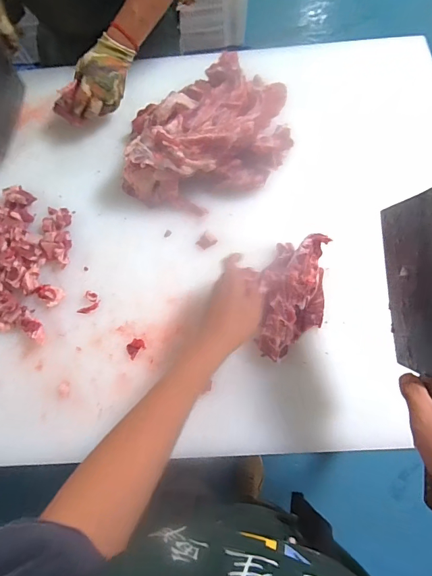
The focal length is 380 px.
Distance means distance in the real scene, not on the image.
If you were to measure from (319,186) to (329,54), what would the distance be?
0.288 m

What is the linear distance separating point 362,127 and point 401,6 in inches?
52.96

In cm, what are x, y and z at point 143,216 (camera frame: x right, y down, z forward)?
(-12.9, -12.7, 67.1)

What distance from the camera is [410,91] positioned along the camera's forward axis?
27.95 inches

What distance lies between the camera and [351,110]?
2.366 ft

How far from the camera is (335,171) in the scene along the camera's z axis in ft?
2.193

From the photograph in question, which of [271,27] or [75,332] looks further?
[271,27]

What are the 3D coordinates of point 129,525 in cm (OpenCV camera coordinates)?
(-7.8, 21.4, 33.8)

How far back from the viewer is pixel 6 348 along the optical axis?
1.974ft

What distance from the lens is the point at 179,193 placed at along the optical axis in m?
0.656

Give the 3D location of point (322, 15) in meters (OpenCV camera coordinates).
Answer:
(0.479, -1.219, 1.683)

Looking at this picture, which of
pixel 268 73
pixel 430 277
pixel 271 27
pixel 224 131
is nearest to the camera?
pixel 430 277

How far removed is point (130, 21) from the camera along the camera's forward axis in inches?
24.83

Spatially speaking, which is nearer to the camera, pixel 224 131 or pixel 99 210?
pixel 224 131

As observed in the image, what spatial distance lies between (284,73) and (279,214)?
0.293 meters

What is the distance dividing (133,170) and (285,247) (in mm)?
287

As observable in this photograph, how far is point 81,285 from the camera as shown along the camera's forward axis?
0.634 metres

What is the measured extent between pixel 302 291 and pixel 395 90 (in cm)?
45.9

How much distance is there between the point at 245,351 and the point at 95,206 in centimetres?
37.4

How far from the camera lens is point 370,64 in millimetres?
729

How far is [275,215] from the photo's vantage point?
65.3 cm

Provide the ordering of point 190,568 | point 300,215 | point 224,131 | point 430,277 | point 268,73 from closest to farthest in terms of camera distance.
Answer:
point 190,568, point 430,277, point 224,131, point 300,215, point 268,73
